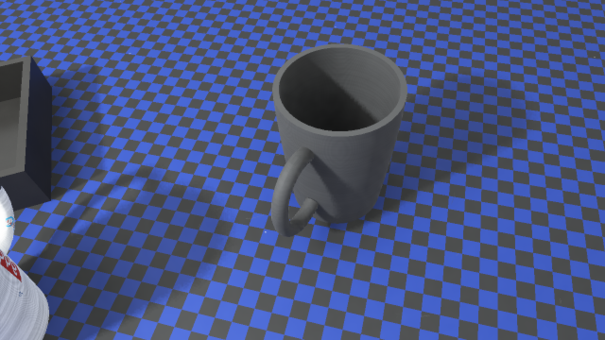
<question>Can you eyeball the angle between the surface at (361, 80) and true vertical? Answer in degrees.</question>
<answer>2</answer>
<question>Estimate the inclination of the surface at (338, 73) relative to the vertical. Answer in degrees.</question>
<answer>2</answer>
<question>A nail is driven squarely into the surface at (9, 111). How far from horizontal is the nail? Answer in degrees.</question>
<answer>90</answer>
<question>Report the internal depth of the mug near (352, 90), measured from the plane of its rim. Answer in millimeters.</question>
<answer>99</answer>
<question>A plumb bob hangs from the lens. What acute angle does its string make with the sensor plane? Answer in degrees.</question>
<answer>53</answer>
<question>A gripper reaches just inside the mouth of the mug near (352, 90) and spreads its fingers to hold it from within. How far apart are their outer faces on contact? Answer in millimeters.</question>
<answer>70</answer>
